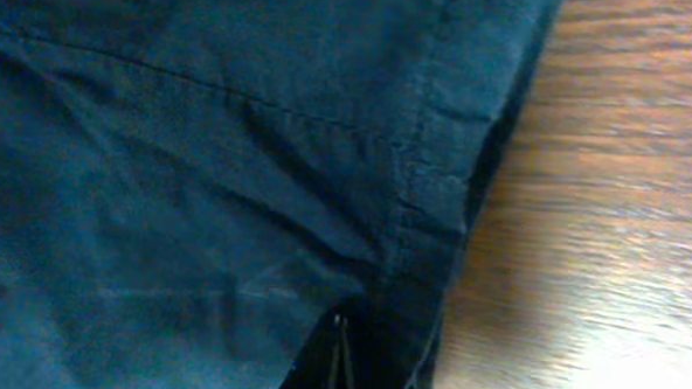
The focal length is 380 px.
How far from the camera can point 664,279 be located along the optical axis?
7.6cm

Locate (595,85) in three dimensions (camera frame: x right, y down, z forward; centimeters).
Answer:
(5.0, -2.2, 7.6)

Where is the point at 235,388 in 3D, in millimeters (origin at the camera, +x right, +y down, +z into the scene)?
(-33, 57, 111)

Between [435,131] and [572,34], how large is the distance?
0.108ft

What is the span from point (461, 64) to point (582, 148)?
0.100ft

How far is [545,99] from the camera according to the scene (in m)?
0.080

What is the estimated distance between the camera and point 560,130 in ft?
0.260

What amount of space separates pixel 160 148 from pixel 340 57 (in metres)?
0.058

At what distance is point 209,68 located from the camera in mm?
98

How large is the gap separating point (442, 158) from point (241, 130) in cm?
5.1

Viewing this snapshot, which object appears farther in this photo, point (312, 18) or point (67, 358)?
point (67, 358)

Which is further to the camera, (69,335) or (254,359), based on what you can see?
(69,335)

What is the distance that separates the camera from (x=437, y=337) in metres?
0.091

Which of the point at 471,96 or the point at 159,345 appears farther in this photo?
the point at 159,345

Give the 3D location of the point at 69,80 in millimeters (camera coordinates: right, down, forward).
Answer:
(-83, -34, 112)

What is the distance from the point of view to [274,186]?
0.321 feet

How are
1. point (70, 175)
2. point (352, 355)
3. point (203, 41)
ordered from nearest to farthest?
point (352, 355) → point (203, 41) → point (70, 175)

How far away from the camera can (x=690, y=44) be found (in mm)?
71

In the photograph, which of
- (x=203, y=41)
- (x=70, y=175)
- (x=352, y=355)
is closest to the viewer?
(x=352, y=355)

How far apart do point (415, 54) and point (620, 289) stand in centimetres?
6.5

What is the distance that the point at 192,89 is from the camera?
10.1cm

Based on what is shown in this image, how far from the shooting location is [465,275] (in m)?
0.088

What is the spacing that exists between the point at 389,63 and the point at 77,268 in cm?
11.9
